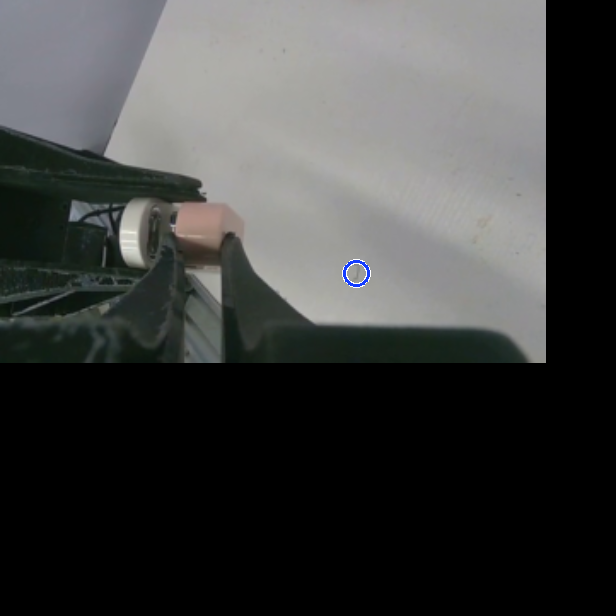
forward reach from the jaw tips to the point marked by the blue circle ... 0.09 m.
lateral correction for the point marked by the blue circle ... 0.12 m to the right.
